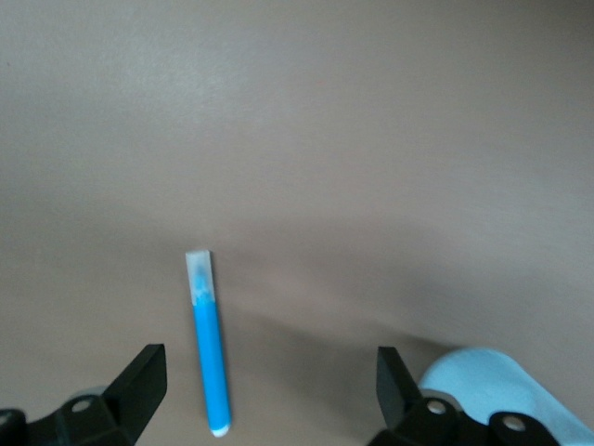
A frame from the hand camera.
Q: Please report the distance between the lens and pixel column 527, row 74. (Unit: centimetres) Roughly is fine. Just the number.
A: 23
Q: Kindly provide the distance between pixel column 97, row 172 and the blue marker located at column 208, row 359. (Unit: centimetres) Roughly is fine. Just the number.
A: 15
